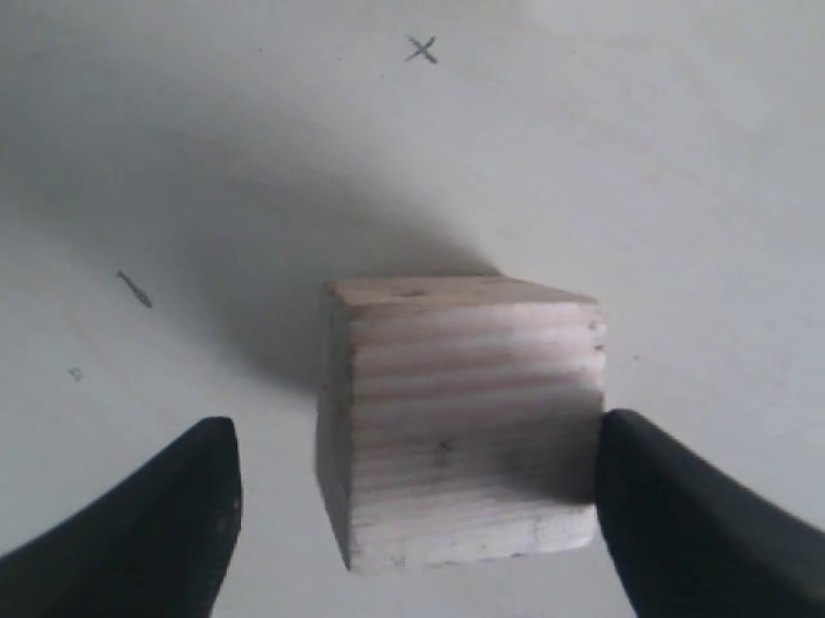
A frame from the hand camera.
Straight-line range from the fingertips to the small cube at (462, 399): 1.9 centimetres.
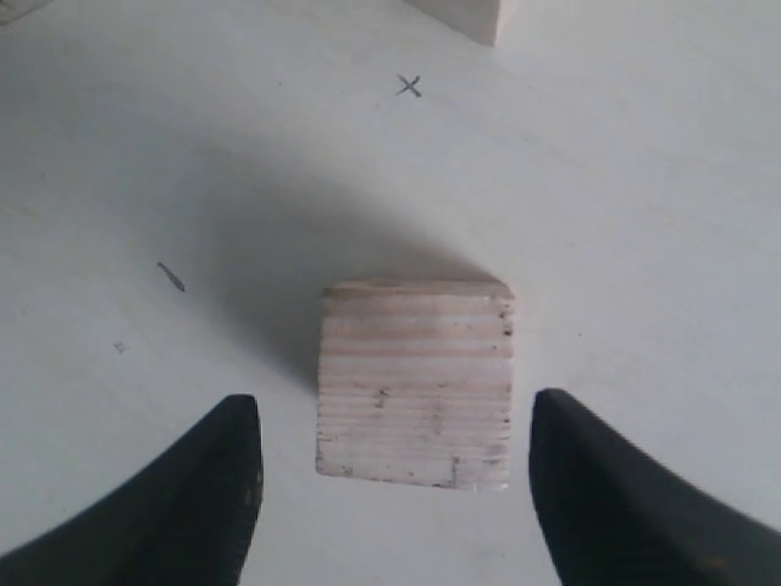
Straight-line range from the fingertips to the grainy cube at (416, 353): 3.7 centimetres.
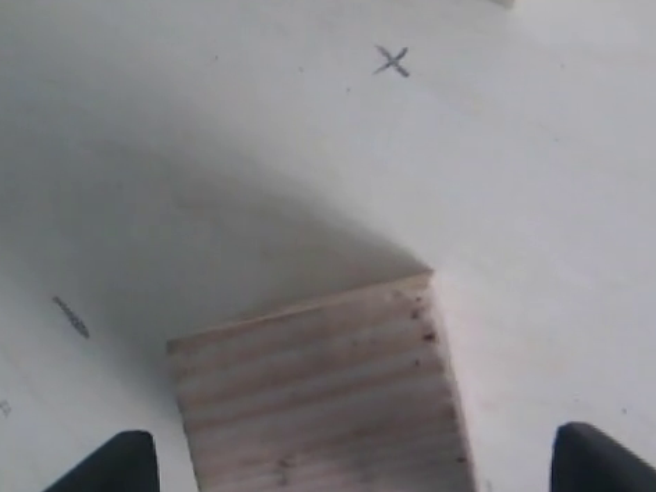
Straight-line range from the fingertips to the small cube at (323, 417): 1.2 centimetres.
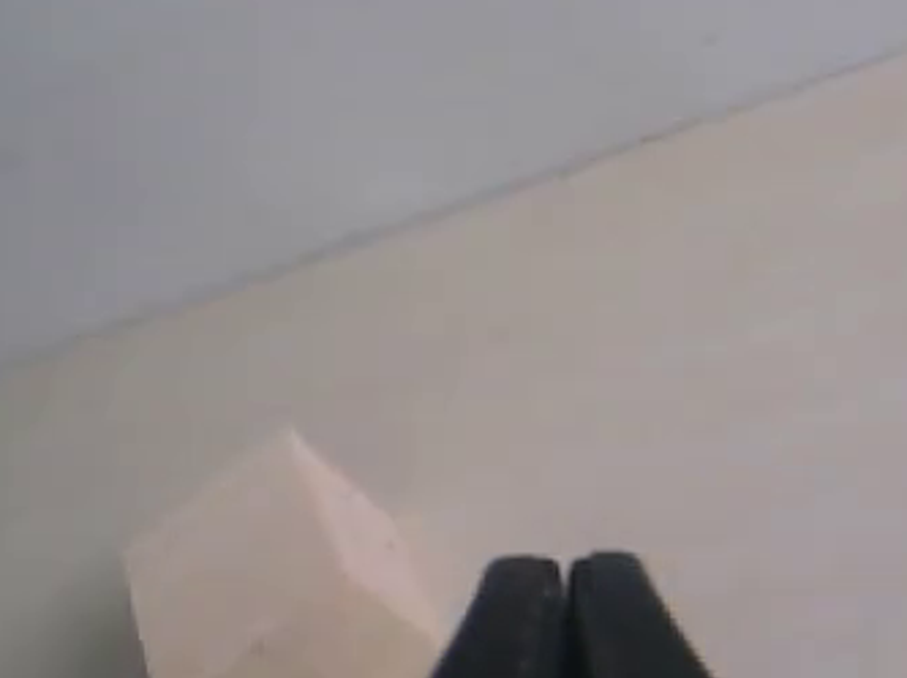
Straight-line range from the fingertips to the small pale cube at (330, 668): 38.6 centimetres.
